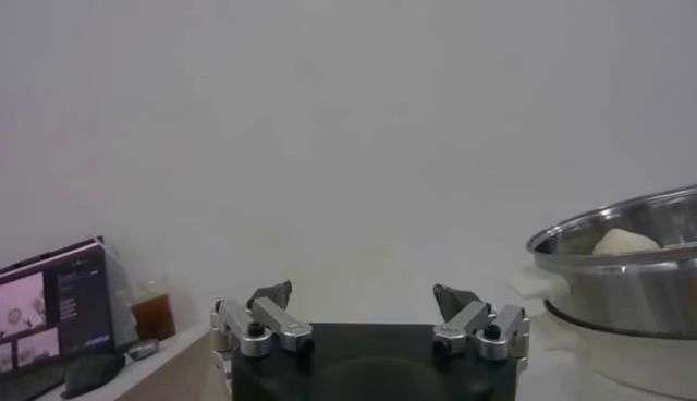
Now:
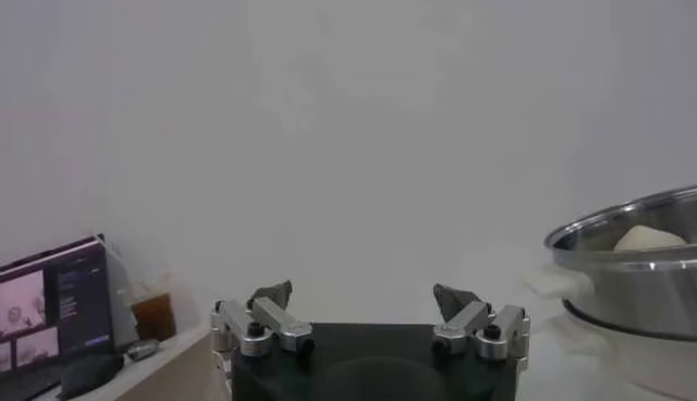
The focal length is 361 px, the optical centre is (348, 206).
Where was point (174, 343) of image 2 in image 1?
[174, 342]
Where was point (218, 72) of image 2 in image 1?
[215, 77]
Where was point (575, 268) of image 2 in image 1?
[553, 271]
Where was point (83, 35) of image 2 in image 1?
[80, 40]
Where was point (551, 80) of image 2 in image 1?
[538, 86]
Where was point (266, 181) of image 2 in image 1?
[262, 184]
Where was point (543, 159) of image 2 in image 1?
[531, 163]
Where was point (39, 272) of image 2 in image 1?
[39, 274]
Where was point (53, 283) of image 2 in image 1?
[53, 285]
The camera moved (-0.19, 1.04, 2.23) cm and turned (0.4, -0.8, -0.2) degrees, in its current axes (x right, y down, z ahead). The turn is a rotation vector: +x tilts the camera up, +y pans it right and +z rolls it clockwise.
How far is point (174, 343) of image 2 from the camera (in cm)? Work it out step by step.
Match in image 1: (174, 342)
Lens distortion: small
Corrected for the turn = (174, 342) rotated by (-0.4, 0.8, 0.2) degrees = (179, 343)
Shift in x = 179 − 174 = 5 px, too small to triangulate
Estimated depth ≈ 70.4 cm
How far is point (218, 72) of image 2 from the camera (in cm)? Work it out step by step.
Match in image 1: (215, 77)
Lens distortion: small
Corrected for the turn = (215, 77) rotated by (-0.4, 0.8, 0.2) degrees = (221, 80)
Shift in y = 80 − 72 = 8 px, too small to triangulate
Estimated depth ≈ 80.3 cm
